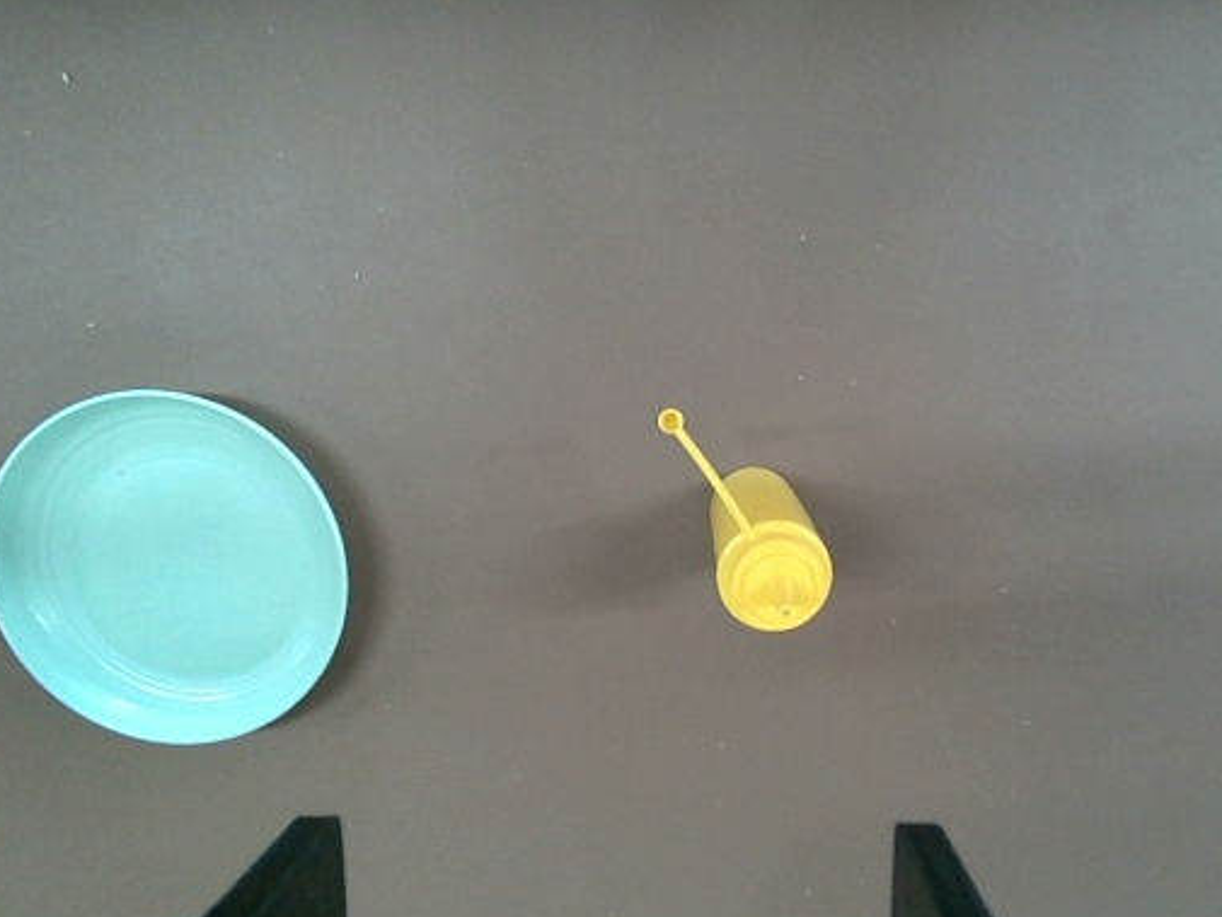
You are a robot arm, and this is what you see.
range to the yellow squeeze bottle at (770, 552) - 37.7 cm
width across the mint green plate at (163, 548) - 19.9 cm
